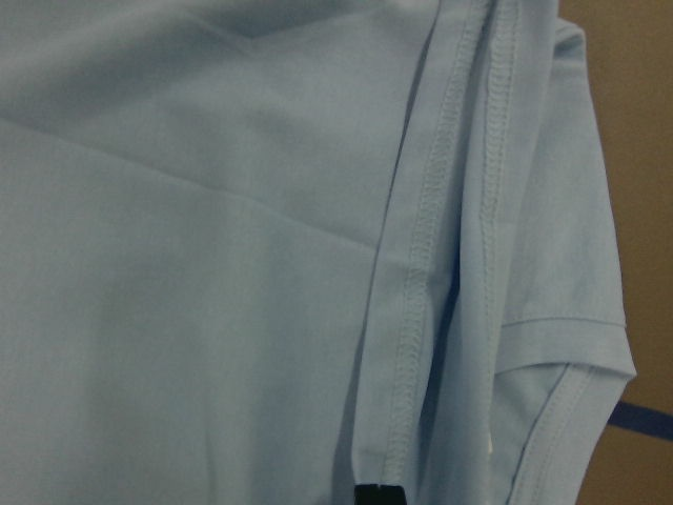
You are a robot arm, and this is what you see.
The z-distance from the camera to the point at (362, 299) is one hundred eighty-one millimetres.
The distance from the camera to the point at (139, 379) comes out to one hundred sixty-eight millimetres.
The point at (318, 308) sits one hundred seventy-nine millimetres from the camera.
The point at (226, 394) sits one hundred seventy-one millimetres from the camera.
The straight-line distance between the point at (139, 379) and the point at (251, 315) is forty-four millimetres.
